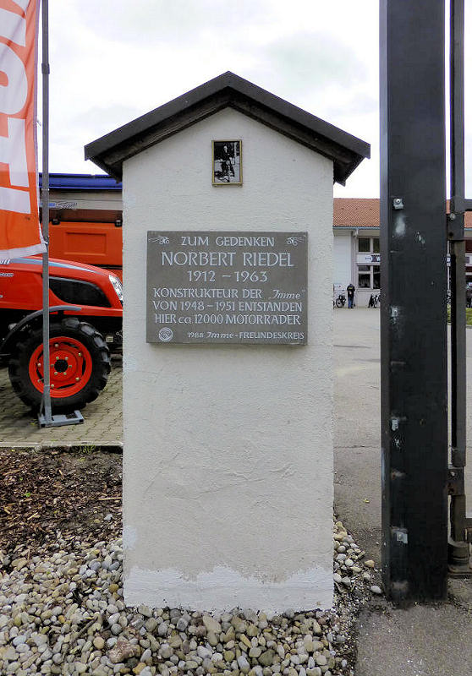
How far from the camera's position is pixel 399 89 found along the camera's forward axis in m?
2.38

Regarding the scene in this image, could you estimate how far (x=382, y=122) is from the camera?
2469 millimetres

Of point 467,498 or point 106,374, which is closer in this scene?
point 467,498

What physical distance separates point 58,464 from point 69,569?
1585 mm

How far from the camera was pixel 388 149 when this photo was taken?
240 centimetres

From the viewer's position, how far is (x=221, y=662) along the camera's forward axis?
2.12 meters

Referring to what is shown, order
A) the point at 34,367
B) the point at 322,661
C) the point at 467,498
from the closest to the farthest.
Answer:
the point at 322,661
the point at 467,498
the point at 34,367

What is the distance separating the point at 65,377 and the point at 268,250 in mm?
4185

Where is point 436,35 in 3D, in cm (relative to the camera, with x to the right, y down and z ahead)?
(90, -136, 237)

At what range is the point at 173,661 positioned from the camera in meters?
2.13

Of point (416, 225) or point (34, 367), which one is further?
point (34, 367)

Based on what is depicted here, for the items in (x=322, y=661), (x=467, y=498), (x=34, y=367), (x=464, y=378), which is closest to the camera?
(x=322, y=661)

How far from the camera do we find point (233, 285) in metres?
2.33

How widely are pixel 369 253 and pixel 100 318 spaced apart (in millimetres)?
34246

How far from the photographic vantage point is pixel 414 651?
2.17m

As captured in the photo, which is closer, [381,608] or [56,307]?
[381,608]

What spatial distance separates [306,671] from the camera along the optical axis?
2072mm

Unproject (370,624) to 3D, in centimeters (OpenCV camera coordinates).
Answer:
(60, 128, 234)

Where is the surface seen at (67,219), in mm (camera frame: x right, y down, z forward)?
(-2855, -2011, 8914)

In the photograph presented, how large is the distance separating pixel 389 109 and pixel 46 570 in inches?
113

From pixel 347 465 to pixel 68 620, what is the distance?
8.97 feet

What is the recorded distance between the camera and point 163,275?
7.59ft

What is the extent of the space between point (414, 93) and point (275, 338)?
1.28 m
